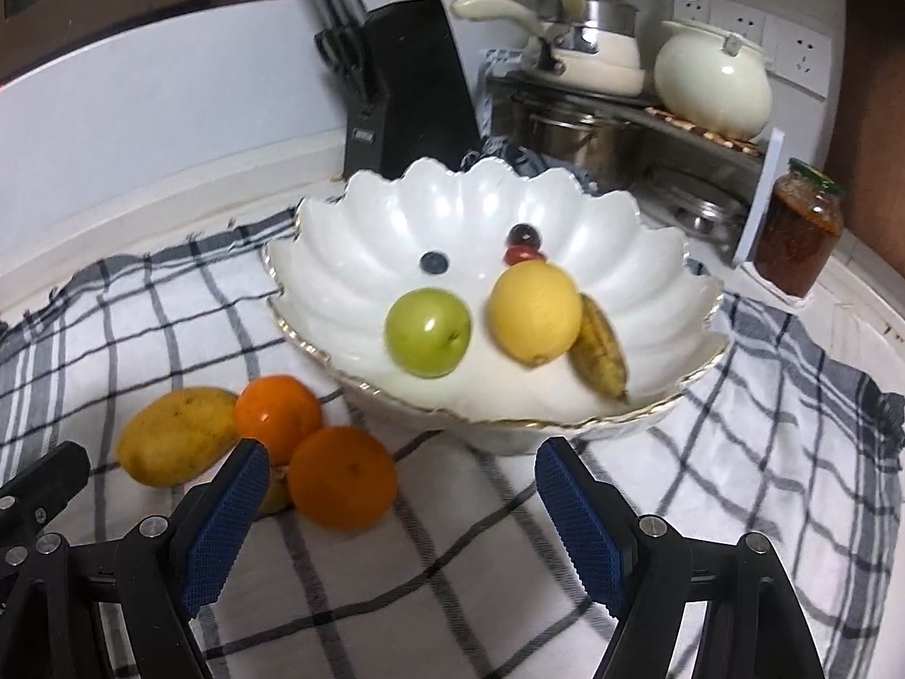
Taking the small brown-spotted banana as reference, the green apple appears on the left side in the photo.
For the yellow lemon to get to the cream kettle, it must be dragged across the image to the right.
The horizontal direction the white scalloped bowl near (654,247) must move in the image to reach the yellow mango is left.
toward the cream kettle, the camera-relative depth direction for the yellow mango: farther
